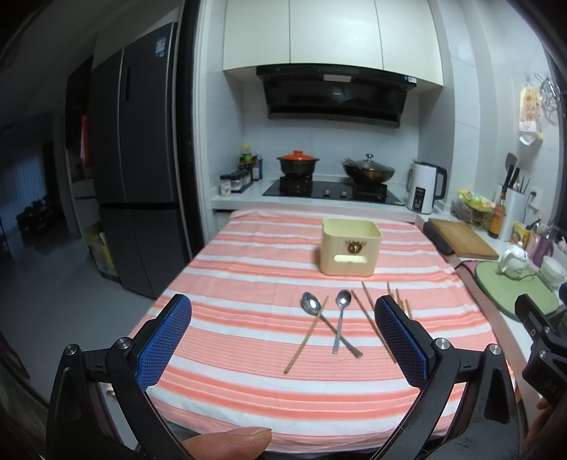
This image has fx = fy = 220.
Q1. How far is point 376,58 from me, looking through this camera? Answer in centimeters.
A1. Approximately 79 centimeters

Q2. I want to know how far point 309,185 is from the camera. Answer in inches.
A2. Approximately 48 inches

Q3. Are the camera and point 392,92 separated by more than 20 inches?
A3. Yep

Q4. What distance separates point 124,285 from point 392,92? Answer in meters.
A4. Approximately 2.44 meters

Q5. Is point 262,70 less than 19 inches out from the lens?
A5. Nope

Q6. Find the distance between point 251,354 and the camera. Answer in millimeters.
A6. Approximately 359 millimeters

